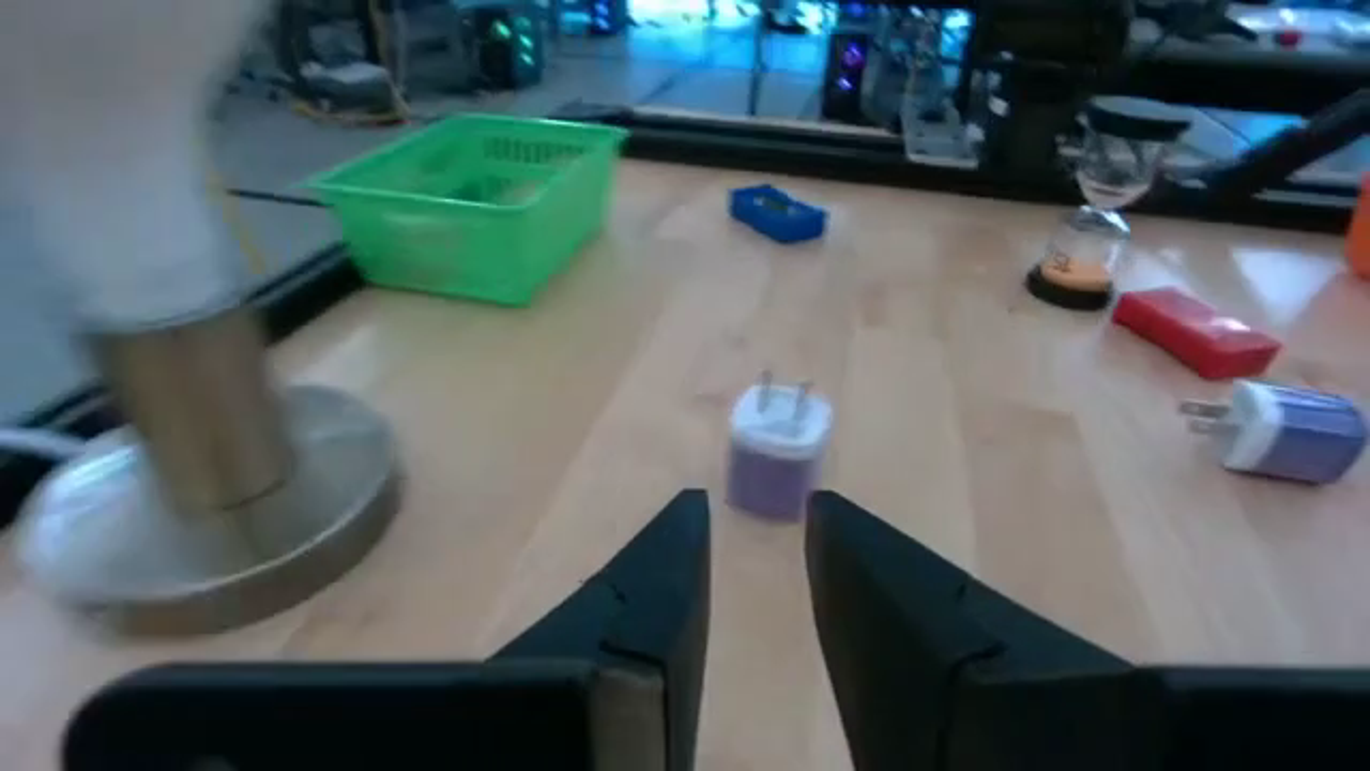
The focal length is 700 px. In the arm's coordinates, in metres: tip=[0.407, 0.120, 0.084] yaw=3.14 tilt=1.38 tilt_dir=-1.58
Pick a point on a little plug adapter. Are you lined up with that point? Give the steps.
Little plug adapter: pixel (775, 452)
Going straight down, the gripper lands: below the image
Error right in the image ~ 0.018 m
Error up in the image ~ 0.091 m
Image right, in the arm's axes = (cos(yaw), sin(yaw)) = (cos(3.14), sin(3.14)) = (-1.000, 0.002)
Image up, in the arm's axes = (-sin(yaw), cos(yaw)) = (-0.002, -1.000)
Move = error right * image right + error up * image up = 0.018 * (-1.000, 0.002) + 0.091 * (-0.002, -1.000) = (-0.018, -0.091) m
New position = tip + move = (0.407, 0.120) + (-0.018, -0.091) = (0.389, 0.029) m
Distance to move = sqrt((-0.018)**2 + (-0.091)**2) = 0.093 m
Lined up (within 0.02 m)? 0.093 >= 0.02, so no
